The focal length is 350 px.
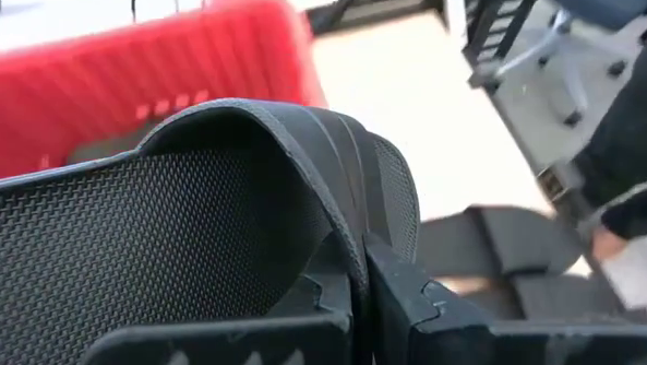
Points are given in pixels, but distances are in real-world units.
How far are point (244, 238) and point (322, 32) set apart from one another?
27.48 inches

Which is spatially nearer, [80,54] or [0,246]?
[0,246]

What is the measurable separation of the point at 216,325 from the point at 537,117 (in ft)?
5.954

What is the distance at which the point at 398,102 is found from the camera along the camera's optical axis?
64.9 cm

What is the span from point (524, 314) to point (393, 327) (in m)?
0.442

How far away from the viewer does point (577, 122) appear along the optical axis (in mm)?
1512

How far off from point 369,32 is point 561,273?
565 mm

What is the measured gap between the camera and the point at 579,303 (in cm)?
43.0

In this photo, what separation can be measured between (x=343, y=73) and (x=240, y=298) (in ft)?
2.023

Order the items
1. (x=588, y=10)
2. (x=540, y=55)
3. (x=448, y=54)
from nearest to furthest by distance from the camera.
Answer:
(x=448, y=54), (x=588, y=10), (x=540, y=55)

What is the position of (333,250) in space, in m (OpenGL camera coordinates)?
(0.002, -0.017, -0.089)

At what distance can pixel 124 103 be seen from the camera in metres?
0.549

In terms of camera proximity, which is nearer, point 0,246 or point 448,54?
point 0,246

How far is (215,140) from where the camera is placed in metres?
0.136

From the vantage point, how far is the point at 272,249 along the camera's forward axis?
0.148 m

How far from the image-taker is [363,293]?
0.081m

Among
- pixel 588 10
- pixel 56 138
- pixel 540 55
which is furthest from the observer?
pixel 540 55

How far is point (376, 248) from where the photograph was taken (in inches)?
3.64

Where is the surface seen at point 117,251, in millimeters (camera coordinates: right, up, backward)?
(-72, -24, -122)

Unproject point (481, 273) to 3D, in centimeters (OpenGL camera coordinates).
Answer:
(20.6, -11.9, -45.8)

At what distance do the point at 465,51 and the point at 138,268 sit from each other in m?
0.737

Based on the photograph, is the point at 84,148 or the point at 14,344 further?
the point at 84,148

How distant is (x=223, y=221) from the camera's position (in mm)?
138
